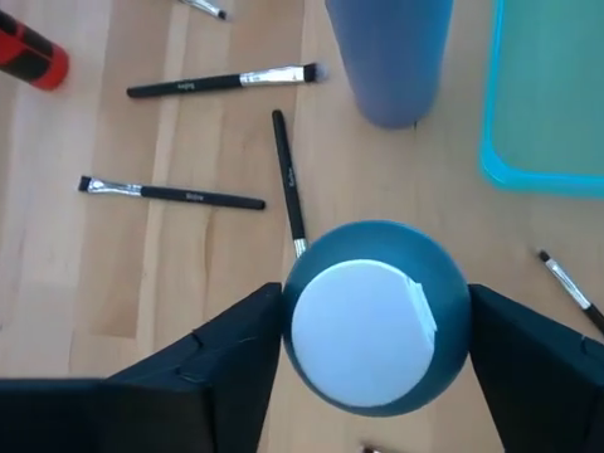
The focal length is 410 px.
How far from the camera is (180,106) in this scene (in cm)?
27.6

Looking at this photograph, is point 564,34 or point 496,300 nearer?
point 496,300

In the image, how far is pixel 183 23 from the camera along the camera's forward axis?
28.2 cm

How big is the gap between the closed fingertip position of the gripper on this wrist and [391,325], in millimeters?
31

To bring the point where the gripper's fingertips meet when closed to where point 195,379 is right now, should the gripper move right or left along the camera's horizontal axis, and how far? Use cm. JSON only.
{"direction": "left", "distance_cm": 3.4}

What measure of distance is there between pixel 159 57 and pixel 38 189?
0.411 ft

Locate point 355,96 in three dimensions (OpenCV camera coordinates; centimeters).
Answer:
(3.0, -7.1, 22.1)

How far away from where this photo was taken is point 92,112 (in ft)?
0.962

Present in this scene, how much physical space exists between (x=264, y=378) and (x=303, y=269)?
0.082 ft

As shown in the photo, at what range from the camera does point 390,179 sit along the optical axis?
0.779 feet

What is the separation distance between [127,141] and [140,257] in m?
0.079

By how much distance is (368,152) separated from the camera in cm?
24.2

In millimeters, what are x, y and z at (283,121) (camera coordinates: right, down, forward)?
(-11, -65, 256)

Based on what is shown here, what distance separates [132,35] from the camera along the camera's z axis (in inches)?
11.45

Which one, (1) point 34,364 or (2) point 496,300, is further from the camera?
(1) point 34,364

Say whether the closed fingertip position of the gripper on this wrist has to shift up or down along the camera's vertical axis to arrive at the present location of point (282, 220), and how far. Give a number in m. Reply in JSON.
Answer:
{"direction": "up", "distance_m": 0.024}

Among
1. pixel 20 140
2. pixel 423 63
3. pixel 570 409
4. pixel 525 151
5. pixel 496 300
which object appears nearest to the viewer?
pixel 570 409

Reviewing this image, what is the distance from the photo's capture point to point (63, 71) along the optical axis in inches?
11.77

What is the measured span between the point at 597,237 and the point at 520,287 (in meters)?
0.049

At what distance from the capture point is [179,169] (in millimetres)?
272

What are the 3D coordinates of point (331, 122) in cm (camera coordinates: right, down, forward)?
(1.9, -6.4, 24.9)

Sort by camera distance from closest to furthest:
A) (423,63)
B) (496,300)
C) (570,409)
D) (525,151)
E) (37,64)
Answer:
1. (570,409)
2. (496,300)
3. (423,63)
4. (525,151)
5. (37,64)

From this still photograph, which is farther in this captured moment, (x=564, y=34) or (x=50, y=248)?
(x=50, y=248)

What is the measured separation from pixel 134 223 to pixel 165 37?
0.420 feet

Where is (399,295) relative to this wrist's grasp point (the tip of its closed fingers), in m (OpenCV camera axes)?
(0.000, -0.007, -0.031)

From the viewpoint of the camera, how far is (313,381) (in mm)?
82

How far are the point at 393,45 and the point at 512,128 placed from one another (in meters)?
0.114
